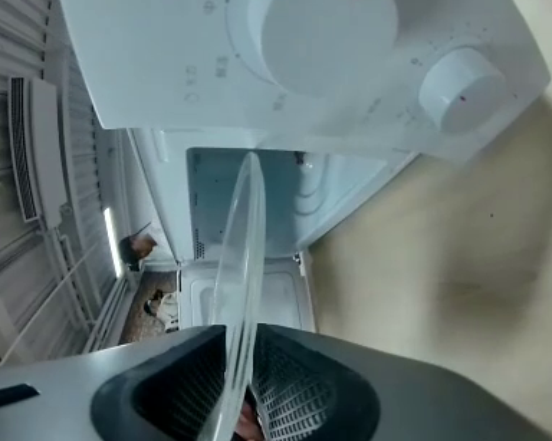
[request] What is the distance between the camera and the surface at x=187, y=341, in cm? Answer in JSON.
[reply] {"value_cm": 8.1}
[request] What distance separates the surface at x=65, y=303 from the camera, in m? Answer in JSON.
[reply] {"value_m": 2.078}
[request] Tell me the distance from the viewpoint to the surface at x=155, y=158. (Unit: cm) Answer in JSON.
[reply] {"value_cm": 13.4}
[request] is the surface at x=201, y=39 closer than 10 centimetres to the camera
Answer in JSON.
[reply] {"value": true}
